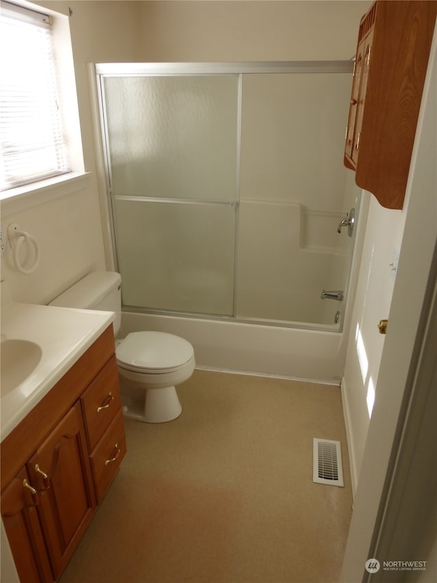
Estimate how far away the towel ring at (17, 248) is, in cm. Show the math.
Opposite edges: (24, 231), (24, 274)
Actual size ≈ 18.1 cm
Size in pixels = 274 - 231 = 43 px
Focal length ≈ 430 px
Depth = focal length × actual size / size in pixels = 430 × 18.1 / 43 = 181.0 cm
